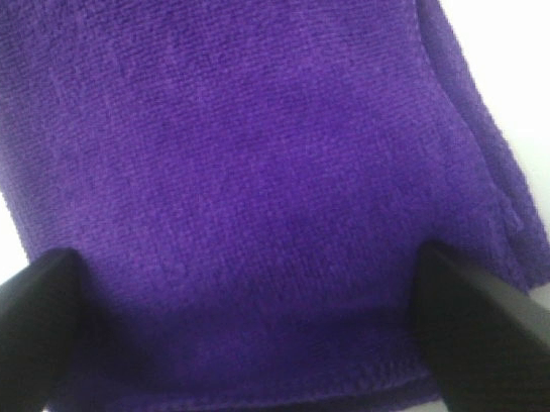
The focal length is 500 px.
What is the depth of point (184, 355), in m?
0.112
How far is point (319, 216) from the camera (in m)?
0.107
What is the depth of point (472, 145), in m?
0.114
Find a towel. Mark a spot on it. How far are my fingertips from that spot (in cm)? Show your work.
Where the fingertips would meet: pixel (244, 283), depth ≈ 12.0 cm
Towel: pixel (223, 149), depth ≈ 10.8 cm
Ahead = object depth - fingertip depth = 10.8 - 12.0 = -1.2 cm
Right of the fingertips ≈ -0.4 cm
Down from the fingertips ≈ -3.2 cm
Total distance = √(ahead² + right² + down²) = √((-1.2)² + (-0.4)² + (-3.2)²) = 3.4 cm
